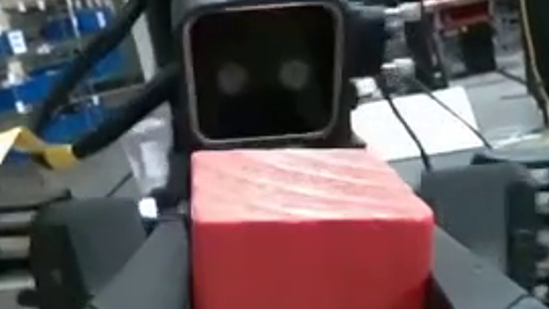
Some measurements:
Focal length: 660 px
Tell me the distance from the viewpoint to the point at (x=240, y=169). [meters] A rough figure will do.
around 0.10m
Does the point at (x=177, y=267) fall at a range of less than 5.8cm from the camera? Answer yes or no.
no
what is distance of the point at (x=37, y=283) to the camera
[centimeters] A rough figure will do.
around 17cm
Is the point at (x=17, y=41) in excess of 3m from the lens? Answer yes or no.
yes
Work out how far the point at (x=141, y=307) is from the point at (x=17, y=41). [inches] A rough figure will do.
around 224in
